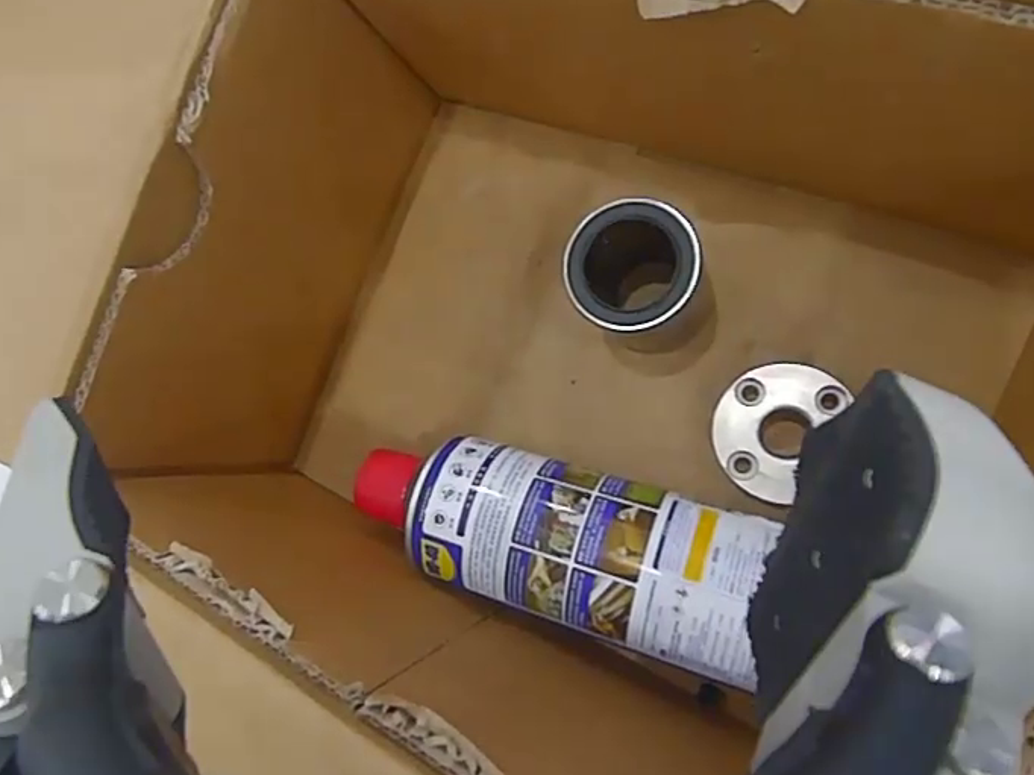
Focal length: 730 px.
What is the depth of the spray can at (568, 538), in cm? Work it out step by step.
Real span ~ 6.0 cm
Edges: (546, 621), (587, 472)
Apparent span = sqrt((587 - 546)**2 + (621 - 472)**2) = 155 px
Depth = focal length * real span / apparent span = 730 * 6.0 / 155 = 28.3 cm
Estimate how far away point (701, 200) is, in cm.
33.2
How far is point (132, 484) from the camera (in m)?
0.288
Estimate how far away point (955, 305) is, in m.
0.287
